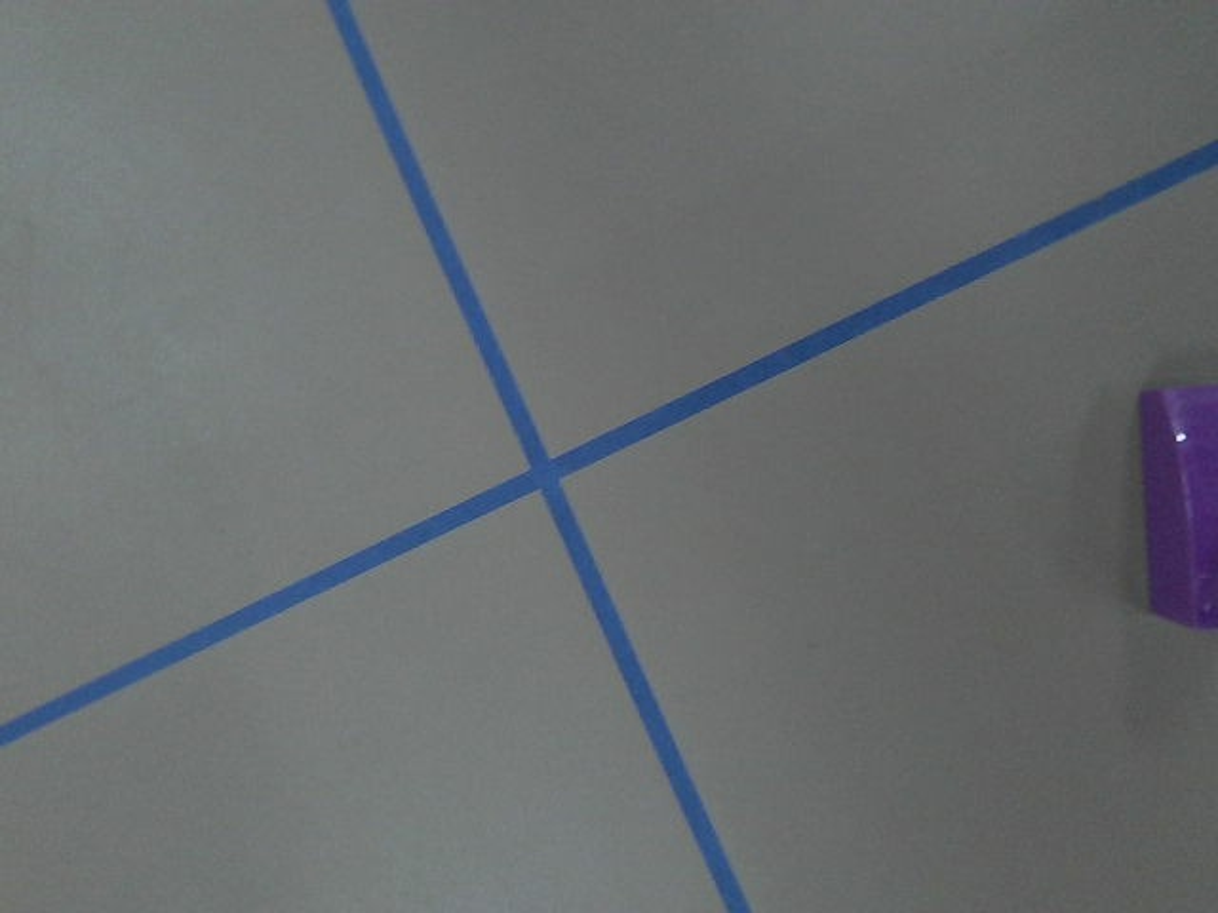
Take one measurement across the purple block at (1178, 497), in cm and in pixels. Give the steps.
Real span ≈ 9.4 cm
Endpoints: (1178, 388), (1178, 621)
Apparent span = 621 − 388 = 233 px
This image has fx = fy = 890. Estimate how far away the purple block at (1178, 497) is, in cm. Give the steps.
Distance from the camera = focal length × real span / apparent span = 890 × 9.4 / 233 = 35.9 cm
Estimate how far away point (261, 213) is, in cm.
42.8
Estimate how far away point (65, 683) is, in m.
0.443
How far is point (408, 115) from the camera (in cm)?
41.9
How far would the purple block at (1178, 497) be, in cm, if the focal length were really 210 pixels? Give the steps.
Distance from the camera = focal length × real span / apparent span = 210 × 9.4 / 233 = 8.5 cm
